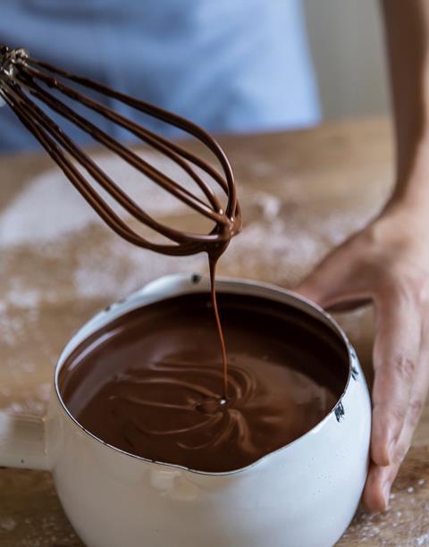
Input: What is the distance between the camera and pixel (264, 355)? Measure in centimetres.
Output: It's roughly 54.3 cm from the lens.
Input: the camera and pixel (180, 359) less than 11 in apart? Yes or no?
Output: No
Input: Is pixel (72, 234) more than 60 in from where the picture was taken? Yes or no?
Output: No
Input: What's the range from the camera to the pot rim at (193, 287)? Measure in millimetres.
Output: The camera is 567 mm from the pot rim at (193, 287).
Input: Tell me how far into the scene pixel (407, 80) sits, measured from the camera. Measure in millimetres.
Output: Roughly 704 mm from the viewpoint.
